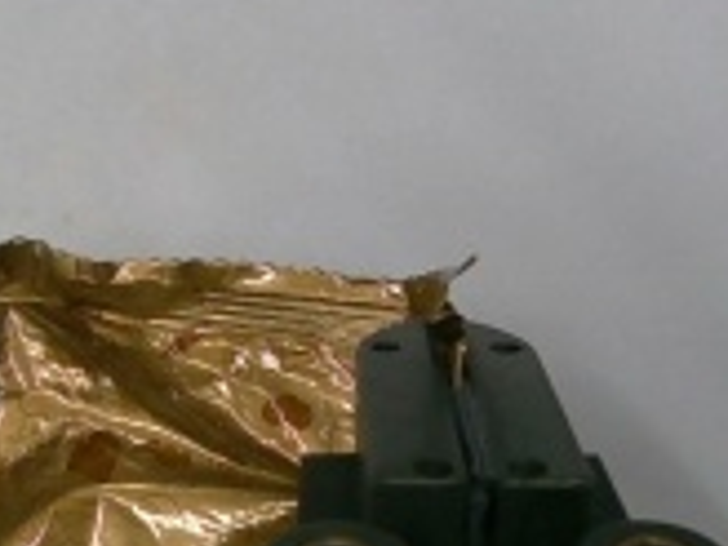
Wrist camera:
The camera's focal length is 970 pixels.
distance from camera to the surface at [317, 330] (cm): 13.2
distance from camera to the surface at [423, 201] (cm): 16.2
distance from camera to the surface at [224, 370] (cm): 12.8
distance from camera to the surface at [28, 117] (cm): 17.3
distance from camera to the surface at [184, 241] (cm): 16.3
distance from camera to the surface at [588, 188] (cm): 16.1
